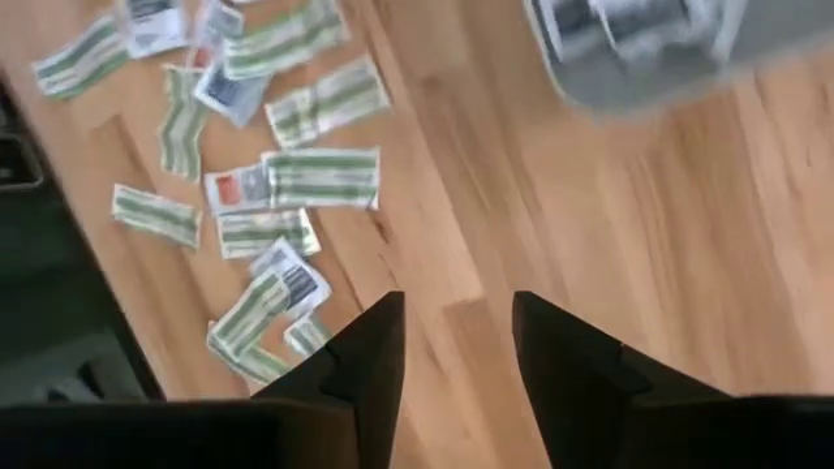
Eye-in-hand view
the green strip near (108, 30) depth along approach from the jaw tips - 24.5 cm.
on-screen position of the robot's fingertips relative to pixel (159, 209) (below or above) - Below.
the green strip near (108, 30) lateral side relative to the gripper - Left.
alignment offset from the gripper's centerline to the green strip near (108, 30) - 24.5 cm to the left / 8.8 cm up.
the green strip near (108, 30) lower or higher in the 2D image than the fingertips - Higher.
